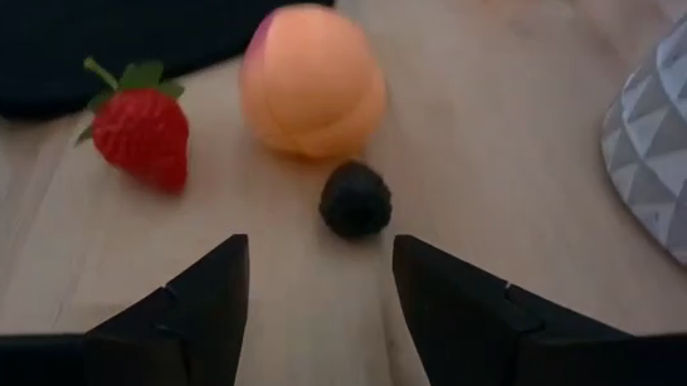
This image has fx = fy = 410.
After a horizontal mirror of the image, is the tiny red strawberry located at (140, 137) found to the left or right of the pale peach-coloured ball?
Right.
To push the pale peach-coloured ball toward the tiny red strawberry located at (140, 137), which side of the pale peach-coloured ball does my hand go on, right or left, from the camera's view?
Right.
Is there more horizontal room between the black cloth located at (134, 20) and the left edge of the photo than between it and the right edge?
No.
